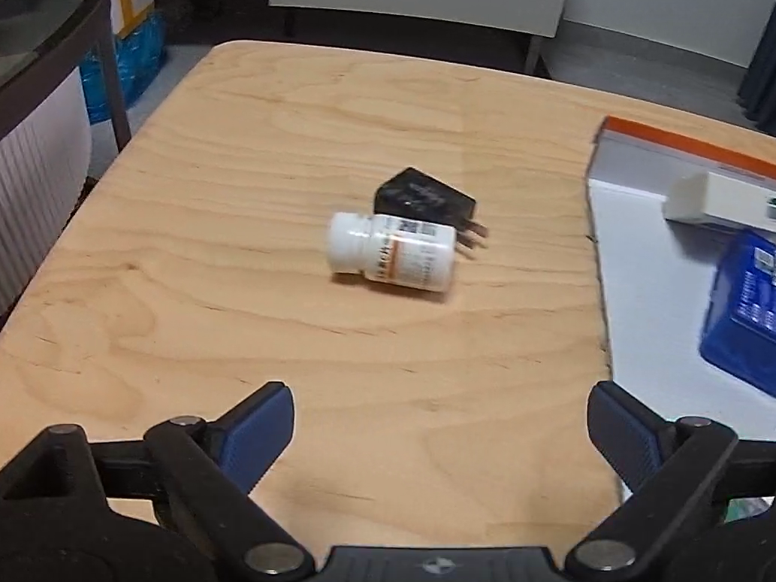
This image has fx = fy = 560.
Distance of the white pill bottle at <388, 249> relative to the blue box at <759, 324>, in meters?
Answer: approximately 0.186 meters
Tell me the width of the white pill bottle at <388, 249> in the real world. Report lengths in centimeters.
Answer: approximately 3.1 centimeters
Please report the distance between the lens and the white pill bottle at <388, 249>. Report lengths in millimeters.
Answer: approximately 254 millimeters
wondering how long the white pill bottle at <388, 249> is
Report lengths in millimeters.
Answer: approximately 59 millimeters
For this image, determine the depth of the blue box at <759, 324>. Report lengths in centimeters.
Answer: approximately 24.5 centimeters
